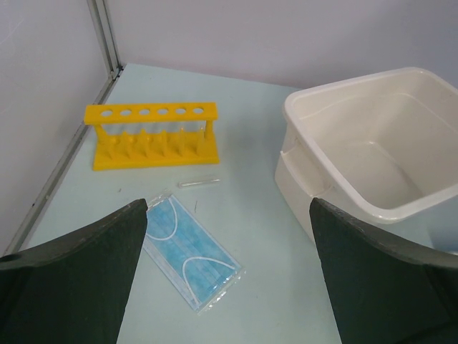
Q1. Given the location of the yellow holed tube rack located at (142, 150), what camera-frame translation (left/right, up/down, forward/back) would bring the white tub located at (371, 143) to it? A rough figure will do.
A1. left 488 millimetres, down 22 millimetres, back 88 millimetres

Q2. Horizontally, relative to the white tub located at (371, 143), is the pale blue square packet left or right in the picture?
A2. left

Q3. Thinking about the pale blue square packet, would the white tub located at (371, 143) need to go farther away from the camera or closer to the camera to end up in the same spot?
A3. closer

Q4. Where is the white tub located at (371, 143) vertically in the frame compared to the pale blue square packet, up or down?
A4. up

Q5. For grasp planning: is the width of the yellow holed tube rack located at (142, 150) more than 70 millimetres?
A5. yes

